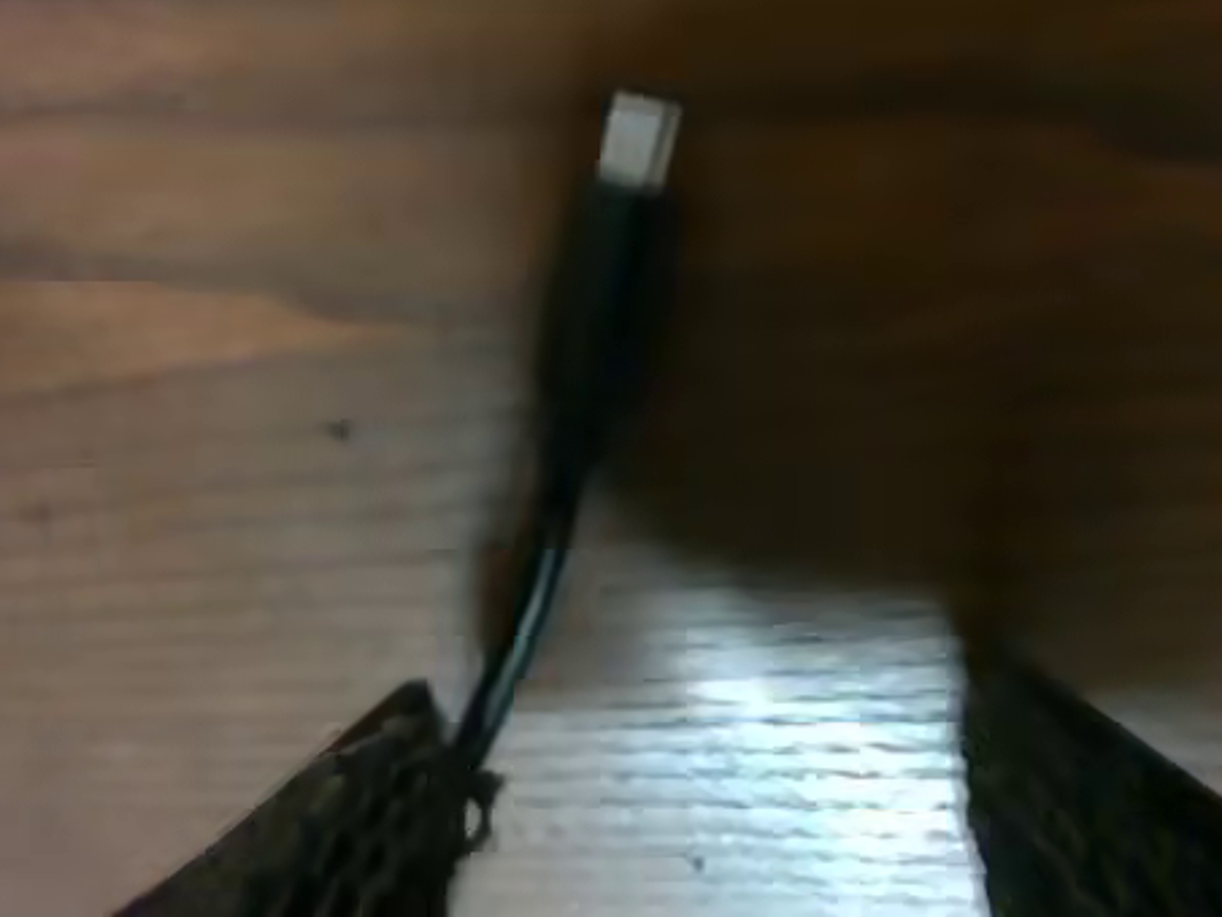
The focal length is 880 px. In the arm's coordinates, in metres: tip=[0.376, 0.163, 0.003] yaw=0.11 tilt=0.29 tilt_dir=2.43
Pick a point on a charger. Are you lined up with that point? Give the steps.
Charger: at (601, 296)
Spot straight below the gripper: (692, 704)
Error right in the picture: about -0.009 m
Error up in the picture: about 0.047 m
Picture right, in the arm's axes = (cos(yaw), sin(yaw)) = (cos(0.11), sin(0.11)) = (0.994, 0.110)
Picture up, in the arm's axes = (-sin(yaw), cos(yaw)) = (-0.110, 0.994)
Move = error right * picture right + error up * picture up = -0.009 * (0.994, 0.110) + 0.047 * (-0.110, 0.994) = (-0.014, 0.046) m
New position = tip + move = (0.376, 0.163) + (-0.014, 0.046) = (0.362, 0.209) m
Length of the move = sqrt((-0.014)^2 + 0.046^2) = 0.048 m
Lined up (within 0.02 m)? 0.048 >= 0.02, so no
